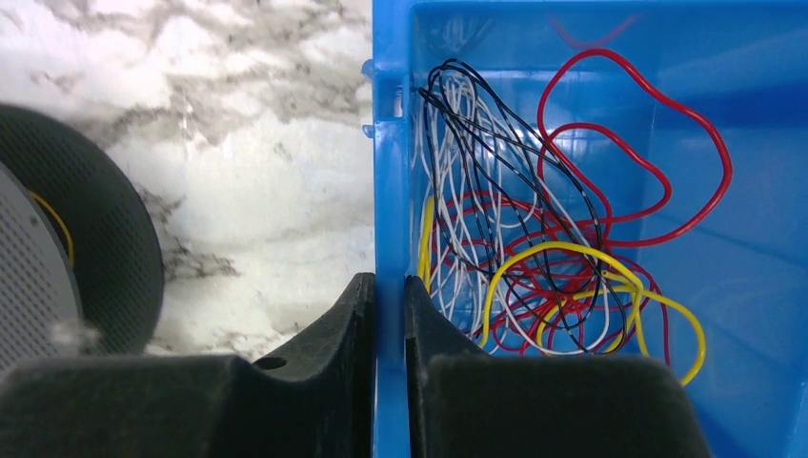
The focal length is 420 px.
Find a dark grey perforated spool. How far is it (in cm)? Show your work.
Position in the image: (54, 159)
Edges: (38, 114), (147, 339)
Size in pixels = √((147 - 38)² + (339 - 114)²) = 250 px
True size ≈ 15.3 cm
Distance from the camera = focal length × true size / size in pixels = 420 × 15.3 / 250 = 25.7 cm
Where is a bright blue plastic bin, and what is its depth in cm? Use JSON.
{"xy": [719, 52], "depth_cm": 15.6}
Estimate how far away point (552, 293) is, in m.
0.22
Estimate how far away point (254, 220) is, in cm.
25.3
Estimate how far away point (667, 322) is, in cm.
20.2
